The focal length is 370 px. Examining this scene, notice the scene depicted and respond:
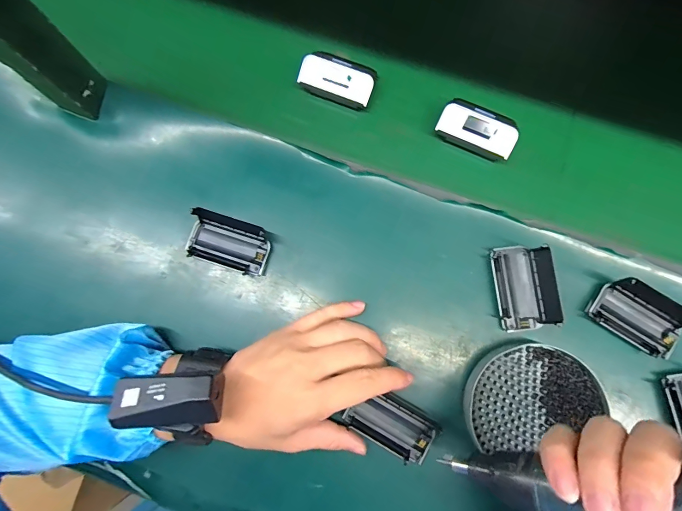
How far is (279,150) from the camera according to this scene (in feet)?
1.178

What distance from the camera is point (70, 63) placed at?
0.320m

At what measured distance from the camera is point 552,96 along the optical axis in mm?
782

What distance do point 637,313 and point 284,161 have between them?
0.353 m

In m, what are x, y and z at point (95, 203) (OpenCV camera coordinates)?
(-0.338, -0.071, 0.502)

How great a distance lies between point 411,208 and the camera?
354 mm

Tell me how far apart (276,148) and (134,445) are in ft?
0.917

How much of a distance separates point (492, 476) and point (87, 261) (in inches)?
15.75

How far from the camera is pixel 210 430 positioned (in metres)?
0.272

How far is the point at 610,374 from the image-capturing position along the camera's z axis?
330mm

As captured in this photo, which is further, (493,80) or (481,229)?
(493,80)

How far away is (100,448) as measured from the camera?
26.4cm

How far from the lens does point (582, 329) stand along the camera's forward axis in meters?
0.341

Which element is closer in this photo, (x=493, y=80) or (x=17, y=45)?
(x=17, y=45)

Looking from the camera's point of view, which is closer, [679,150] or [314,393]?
[314,393]

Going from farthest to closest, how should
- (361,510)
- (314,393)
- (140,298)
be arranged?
(140,298)
(361,510)
(314,393)

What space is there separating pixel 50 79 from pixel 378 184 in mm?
299

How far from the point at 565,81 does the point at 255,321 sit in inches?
31.46

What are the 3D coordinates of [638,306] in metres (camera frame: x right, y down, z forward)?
(0.266, 0.046, 0.326)

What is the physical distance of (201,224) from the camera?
1.143ft

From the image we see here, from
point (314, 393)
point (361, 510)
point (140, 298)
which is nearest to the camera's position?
point (314, 393)

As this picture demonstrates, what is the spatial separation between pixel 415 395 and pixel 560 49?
775mm

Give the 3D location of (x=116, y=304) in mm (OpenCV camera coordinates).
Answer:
(-222, 48, 361)
